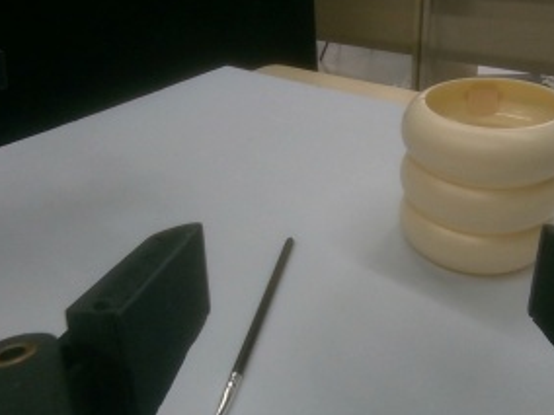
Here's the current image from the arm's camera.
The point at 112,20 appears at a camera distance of 1089 millimeters.
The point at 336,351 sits 228 millimeters from the camera.
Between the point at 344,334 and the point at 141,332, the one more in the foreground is the point at 141,332.
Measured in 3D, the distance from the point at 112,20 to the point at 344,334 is 1091 millimeters.
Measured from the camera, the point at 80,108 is 1086 millimeters away.
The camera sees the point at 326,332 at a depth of 239 millimeters.
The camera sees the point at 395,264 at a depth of 275 millimeters.
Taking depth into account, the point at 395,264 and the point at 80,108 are 1015 millimeters apart.
